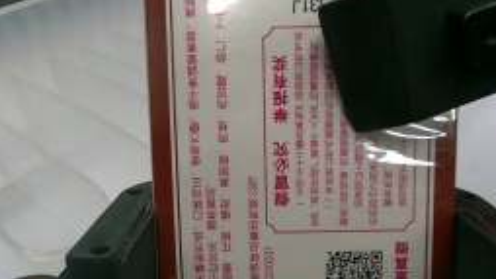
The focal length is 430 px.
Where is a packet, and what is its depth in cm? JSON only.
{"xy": [307, 205], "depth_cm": 7.4}
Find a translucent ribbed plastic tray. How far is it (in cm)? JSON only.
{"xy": [8, 94], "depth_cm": 24.2}
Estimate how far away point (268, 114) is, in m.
0.074
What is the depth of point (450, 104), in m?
0.074
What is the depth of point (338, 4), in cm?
7.0
